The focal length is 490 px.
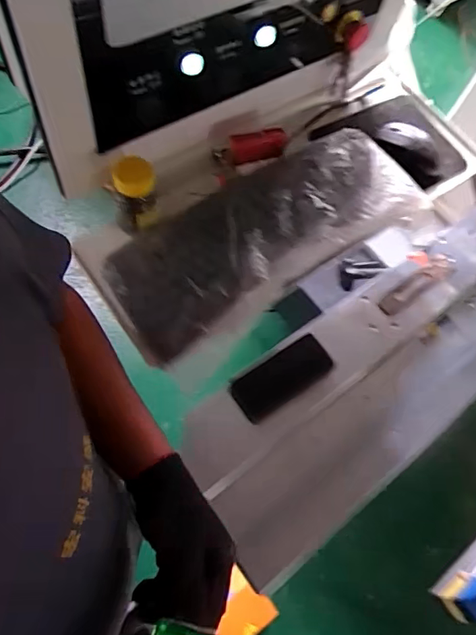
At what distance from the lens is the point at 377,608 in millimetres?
1433

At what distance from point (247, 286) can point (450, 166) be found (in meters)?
0.426

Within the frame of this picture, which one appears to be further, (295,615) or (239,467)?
(295,615)

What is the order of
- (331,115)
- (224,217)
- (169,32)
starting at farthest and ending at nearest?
(331,115) > (224,217) > (169,32)

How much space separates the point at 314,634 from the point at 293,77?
143.8 cm

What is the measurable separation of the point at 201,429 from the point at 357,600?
3.590 feet

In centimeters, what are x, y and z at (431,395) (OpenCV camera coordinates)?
(31.3, 12.6, 78.4)

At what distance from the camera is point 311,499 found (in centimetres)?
66.9

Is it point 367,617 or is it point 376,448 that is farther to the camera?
point 367,617

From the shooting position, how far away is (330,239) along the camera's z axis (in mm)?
620

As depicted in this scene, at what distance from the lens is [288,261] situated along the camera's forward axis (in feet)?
2.023

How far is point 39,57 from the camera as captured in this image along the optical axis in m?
0.519

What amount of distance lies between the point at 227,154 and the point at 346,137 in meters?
0.190

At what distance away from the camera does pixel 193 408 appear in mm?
689

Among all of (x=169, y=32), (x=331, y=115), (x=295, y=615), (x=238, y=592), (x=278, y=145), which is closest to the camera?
(x=169, y=32)

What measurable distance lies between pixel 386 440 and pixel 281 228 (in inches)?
14.09

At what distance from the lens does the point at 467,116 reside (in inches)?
46.58

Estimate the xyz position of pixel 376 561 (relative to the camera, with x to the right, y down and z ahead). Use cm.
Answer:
(44.6, 78.7, 156.2)

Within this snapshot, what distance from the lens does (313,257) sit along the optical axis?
2.021 ft

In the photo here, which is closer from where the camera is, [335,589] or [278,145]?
[278,145]

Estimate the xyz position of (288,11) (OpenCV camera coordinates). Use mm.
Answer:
(61, -367, 582)

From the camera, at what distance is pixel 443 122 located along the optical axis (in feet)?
2.666

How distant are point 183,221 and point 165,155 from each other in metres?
0.108
